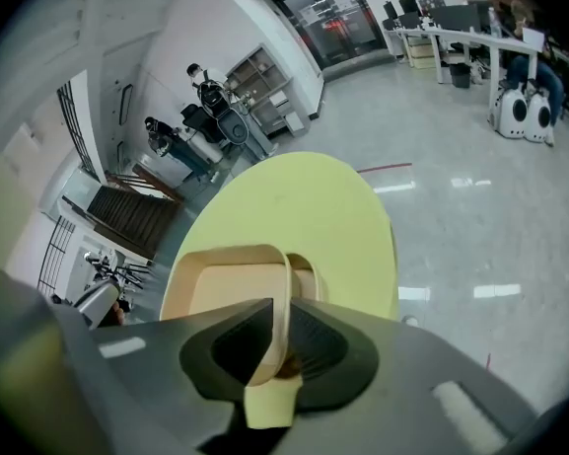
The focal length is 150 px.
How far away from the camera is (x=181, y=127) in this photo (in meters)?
2.378

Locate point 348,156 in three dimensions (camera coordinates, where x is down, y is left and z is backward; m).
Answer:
(-0.653, -0.592, -1.233)

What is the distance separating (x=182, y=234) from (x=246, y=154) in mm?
1508

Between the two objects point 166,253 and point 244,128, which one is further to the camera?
point 166,253

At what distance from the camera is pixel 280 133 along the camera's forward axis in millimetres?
2312

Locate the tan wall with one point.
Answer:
(280, 312)

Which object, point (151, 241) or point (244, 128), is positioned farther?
point (151, 241)

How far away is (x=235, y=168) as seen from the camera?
1.965m

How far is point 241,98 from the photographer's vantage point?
65.04 inches

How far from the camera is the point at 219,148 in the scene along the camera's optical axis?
8.628 ft

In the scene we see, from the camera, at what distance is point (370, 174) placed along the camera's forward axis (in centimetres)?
102.3

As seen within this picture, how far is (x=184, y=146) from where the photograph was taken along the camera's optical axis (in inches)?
84.86

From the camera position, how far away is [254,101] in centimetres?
173.1

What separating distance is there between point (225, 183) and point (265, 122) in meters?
1.249

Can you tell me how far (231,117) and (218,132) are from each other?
28.18 inches

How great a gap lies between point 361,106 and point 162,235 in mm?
4087

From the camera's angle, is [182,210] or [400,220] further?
[182,210]

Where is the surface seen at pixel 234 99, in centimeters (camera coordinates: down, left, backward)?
(-154.6, 59.9, -140.2)
